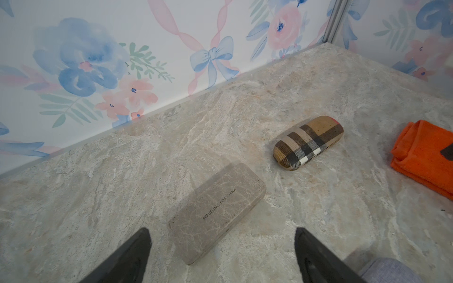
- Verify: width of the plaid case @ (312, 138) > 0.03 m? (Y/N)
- Y
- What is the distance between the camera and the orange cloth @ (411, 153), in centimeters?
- approx. 28.1 cm
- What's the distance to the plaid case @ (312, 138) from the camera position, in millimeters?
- approx. 312 mm
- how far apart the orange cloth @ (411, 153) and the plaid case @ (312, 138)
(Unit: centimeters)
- approx. 16.4 cm
